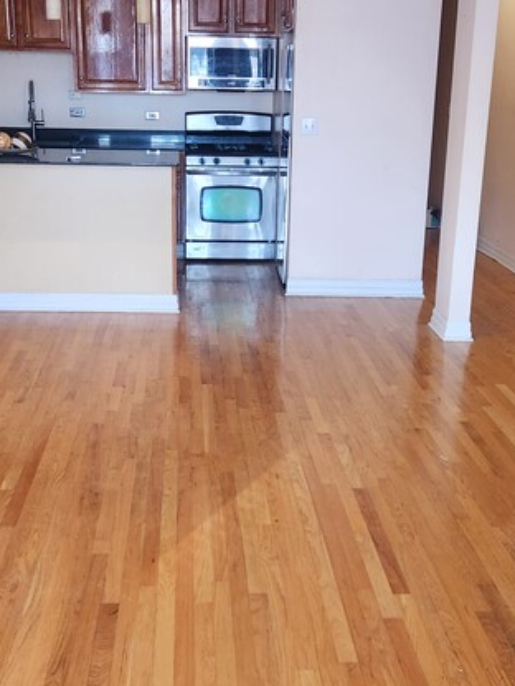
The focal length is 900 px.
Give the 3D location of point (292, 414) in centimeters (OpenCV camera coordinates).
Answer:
(17, 35, 430)

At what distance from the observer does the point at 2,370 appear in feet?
15.8

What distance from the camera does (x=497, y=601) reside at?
2.79 metres

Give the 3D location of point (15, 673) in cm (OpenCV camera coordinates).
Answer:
(-66, 90, 239)

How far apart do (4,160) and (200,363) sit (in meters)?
1.97

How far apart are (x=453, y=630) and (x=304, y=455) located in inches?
51.4

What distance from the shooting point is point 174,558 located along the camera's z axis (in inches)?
118

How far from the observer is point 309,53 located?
6.02 meters

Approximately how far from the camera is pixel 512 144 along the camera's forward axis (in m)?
7.46

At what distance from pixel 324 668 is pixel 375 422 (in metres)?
1.88

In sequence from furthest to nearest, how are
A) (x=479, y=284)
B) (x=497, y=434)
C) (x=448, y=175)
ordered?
(x=479, y=284), (x=448, y=175), (x=497, y=434)

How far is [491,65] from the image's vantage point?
5.08 metres

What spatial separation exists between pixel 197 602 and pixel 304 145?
13.4 ft

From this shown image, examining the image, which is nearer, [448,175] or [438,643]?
[438,643]

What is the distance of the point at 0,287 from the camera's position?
19.4ft

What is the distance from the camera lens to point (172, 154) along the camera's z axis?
6.62 m

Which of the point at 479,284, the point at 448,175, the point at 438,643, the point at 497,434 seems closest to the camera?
the point at 438,643

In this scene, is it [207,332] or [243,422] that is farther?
[207,332]

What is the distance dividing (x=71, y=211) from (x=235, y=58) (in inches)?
91.0

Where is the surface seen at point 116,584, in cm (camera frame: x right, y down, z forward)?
(-45, 77, 283)

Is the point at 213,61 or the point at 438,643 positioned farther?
the point at 213,61

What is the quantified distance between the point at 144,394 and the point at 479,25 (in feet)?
9.07

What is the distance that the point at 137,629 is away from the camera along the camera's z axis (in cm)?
260
